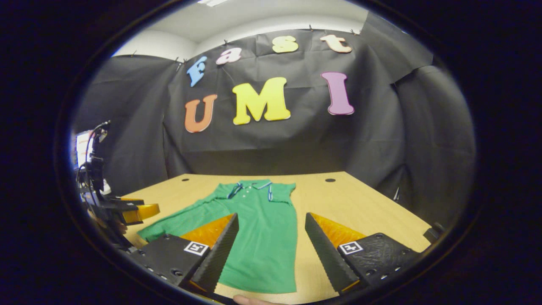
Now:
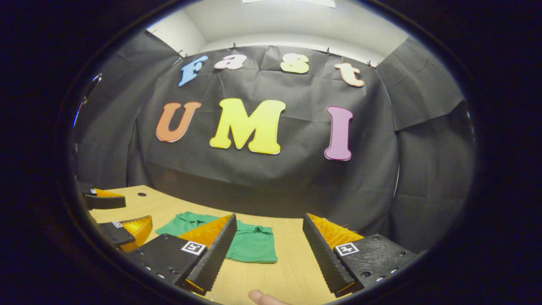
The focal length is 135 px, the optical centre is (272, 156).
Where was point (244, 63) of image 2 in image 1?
[241, 54]
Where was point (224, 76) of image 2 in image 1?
[228, 69]
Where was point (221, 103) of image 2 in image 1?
[233, 90]
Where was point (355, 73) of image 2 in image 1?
[341, 42]
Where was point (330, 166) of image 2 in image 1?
[337, 120]
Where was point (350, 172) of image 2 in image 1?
[358, 124]
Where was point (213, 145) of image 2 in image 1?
[236, 123]
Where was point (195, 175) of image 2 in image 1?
[228, 150]
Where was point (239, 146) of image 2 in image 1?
[257, 119]
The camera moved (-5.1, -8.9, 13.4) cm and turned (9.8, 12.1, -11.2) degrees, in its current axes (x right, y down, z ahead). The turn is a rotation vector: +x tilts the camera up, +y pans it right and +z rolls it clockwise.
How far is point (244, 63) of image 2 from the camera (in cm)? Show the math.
Match in image 1: (241, 54)
Lens distortion: too large to triangulate
Estimated depth ≈ 71.8 cm
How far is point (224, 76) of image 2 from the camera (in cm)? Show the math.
Match in image 1: (228, 69)
Lens distortion: too large to triangulate
Estimated depth ≈ 69.2 cm
